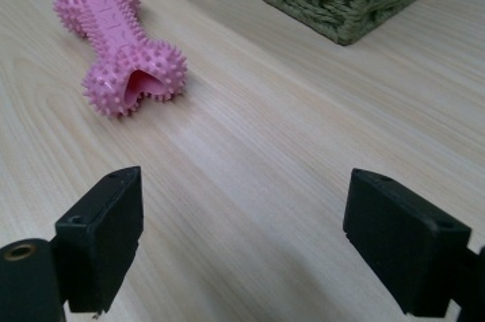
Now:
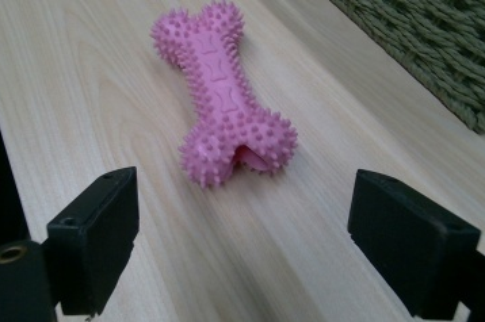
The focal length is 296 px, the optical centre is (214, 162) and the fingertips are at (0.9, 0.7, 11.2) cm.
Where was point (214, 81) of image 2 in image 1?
[108, 29]
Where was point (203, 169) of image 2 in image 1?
[102, 91]
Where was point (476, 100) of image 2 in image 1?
[332, 17]
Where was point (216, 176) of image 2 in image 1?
[115, 97]
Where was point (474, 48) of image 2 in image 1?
out of view
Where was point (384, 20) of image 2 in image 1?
out of view
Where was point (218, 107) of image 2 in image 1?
[113, 45]
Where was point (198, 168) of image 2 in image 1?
[97, 91]
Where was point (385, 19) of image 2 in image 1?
out of view
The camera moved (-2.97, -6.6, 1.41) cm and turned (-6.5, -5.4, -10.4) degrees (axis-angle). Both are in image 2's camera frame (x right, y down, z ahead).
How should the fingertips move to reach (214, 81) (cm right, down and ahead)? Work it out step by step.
In image 1: (108, 29)
Lens distortion: small
Without the rotation = (108, 29) rotated by (6.5, 5.4, 10.4) degrees = (162, -25)
Parallax in y = -25 - 81 = -106 px
Pixels from centre = -25 - 162 = -187 px
Depth = (focal length × move down - pixels from centre × move ahead) / parallax = (296 × (-6.6) - (-187) × 1.41) / (-106) = (-1953.6 - (-263.67)) / (-106) = -1689.93 / (-106) = 15.9 cm
Right of the camera = (x - centre x) × depth / focal length = (214 - 214) × 15.9 / 296 = 0.0 cm
Down from the camera = (y - centre y) × depth / focal length = (81 - 162) × 15.9 / 296 = -4.4 cm
From the fingertips = (right, down, depth) - fingertips = (0.0, -4.4, 15.9) - (0.9, 0.7, 11.2) = (-0.9, -5.1, 4.7) cm
Is that point where the fingertips would close? no
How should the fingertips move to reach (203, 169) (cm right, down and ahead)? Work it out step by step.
In image 1: (102, 91)
Lens distortion: small
Without the rotation = (102, 91) rotated by (6.5, 5.4, 10.4) degrees = (147, 40)
Parallax in y = 40 - 169 = -129 px
Pixels from centre = 40 - 162 = -122 px
Depth = (focal length × move down - pixels from centre × move ahead) / parallax = (296 × (-6.6) - (-122) × 1.41) / (-129) = (-1953.6 - (-172.02)) / (-129) = -1781.58 / (-129) = 13.8 cm
Right of the camera = (x - centre x) × depth / focal length = (203 - 214) × 13.8 / 296 = -0.5 cm
Down from the camera = (y - centre y) × depth / focal length = (169 - 162) × 13.8 / 296 = 0.3 cm
From the fingertips = (right, down, depth) - fingertips = (-0.5, 0.3, 13.8) - (0.9, 0.7, 11.2) = (-1.4, -0.4, 2.6) cm
Is that point where the fingertips would close? no
